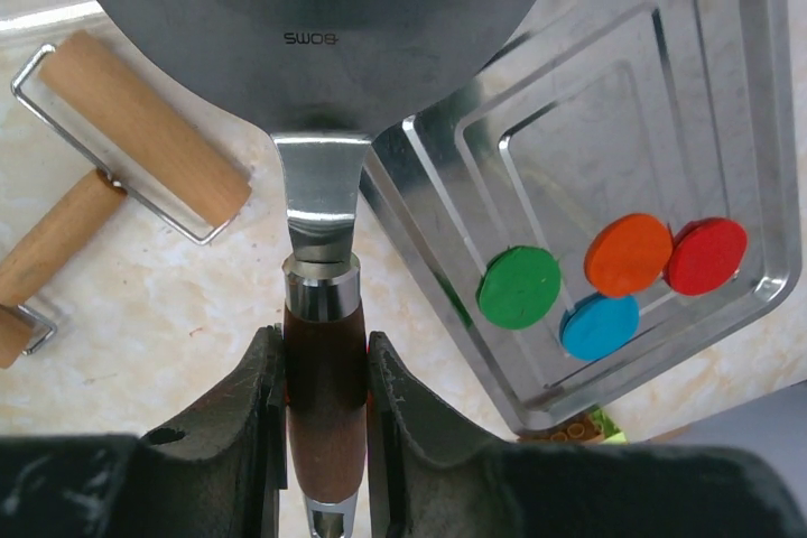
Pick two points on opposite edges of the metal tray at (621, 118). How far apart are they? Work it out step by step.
Physical span ≈ 25.9 cm
Edge pixels: (427, 294), (789, 74)
Span in pixels = sqrt((789 - 427)^2 + (294 - 74)^2) = 424 px
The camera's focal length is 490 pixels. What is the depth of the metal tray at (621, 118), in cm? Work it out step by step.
Depth = focal length * physical span / span in pixels = 490 * 25.9 / 424 = 29.9 cm
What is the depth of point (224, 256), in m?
0.294
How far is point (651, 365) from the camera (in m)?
0.401
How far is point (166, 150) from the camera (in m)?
0.233
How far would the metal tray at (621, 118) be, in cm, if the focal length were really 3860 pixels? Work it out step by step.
Depth = focal length * physical span / span in pixels = 3860 * 25.9 / 424 = 235.8 cm
